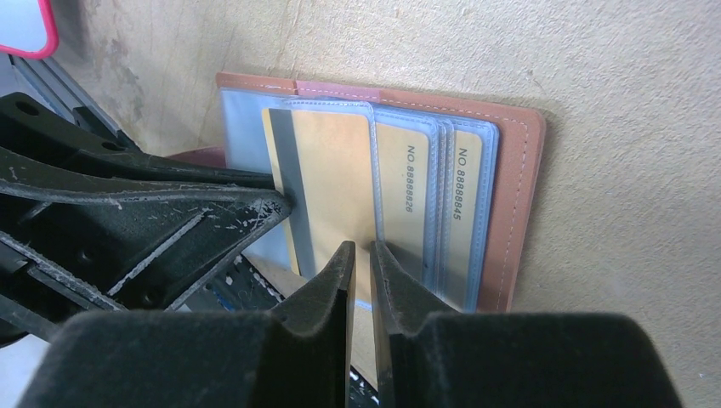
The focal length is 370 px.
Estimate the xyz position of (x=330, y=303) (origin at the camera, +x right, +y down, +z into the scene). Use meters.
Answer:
(-0.008, 0.021, 0.083)

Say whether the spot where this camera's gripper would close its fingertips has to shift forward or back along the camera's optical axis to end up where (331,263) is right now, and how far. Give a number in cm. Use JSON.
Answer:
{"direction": "back", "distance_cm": 3.3}

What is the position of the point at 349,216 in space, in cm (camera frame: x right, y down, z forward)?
(-0.8, 0.3, 15.4)

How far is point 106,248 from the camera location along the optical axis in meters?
0.146

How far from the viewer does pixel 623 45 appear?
0.287 feet

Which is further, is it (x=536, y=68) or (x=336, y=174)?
(x=336, y=174)

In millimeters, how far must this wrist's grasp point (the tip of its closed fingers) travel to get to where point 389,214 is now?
19

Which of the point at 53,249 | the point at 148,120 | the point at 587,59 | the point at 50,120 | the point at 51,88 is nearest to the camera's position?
the point at 587,59

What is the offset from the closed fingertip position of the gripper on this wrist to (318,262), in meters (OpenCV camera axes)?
(-0.022, 0.010, 0.027)

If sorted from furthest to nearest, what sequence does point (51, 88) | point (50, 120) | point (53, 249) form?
point (51, 88)
point (50, 120)
point (53, 249)

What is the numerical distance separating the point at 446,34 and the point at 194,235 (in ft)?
0.404

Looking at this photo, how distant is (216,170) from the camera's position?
16.8 centimetres

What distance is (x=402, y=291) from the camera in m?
0.092

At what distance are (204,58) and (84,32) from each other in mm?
173

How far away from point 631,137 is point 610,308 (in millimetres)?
53

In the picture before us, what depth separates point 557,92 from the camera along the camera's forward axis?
10.0 centimetres

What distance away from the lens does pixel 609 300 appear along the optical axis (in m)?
0.111

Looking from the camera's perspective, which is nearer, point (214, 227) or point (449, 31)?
point (449, 31)

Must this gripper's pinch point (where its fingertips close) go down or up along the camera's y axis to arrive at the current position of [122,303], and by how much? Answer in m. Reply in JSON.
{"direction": "down", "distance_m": 0.023}

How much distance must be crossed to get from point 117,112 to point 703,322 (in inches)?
15.00

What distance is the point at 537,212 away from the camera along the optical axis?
0.115 m

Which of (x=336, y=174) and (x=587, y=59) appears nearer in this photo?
(x=587, y=59)

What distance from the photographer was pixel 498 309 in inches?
5.11

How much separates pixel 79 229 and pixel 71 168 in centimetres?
3.1

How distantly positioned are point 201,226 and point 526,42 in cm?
13.5

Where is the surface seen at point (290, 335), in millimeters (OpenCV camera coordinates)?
(-9, 14, 41)

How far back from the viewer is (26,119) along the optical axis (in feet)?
0.483
